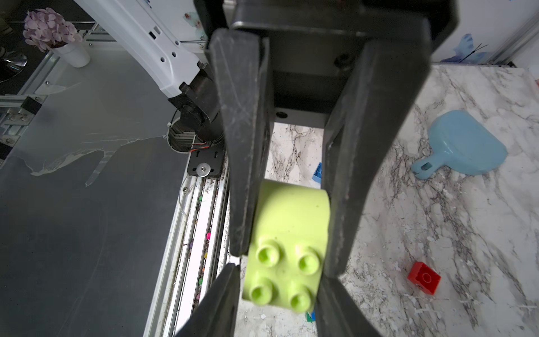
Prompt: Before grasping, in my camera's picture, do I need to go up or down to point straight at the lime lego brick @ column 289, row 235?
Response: up

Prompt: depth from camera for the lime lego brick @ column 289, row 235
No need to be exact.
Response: 3 inches

